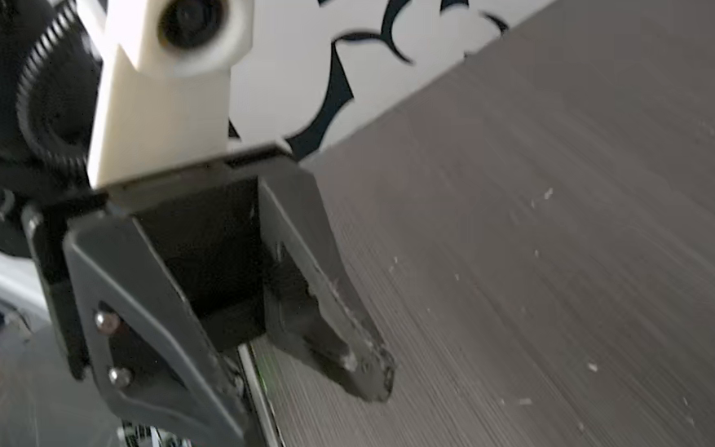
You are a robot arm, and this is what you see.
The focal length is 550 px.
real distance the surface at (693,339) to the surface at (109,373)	42.9 centimetres.
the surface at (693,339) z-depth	44.1 centimetres.
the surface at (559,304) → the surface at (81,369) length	40.7 centimetres.
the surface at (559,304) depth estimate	49.1 centimetres.
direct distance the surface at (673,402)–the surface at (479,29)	54.7 centimetres.
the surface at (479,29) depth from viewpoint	81.3 centimetres.
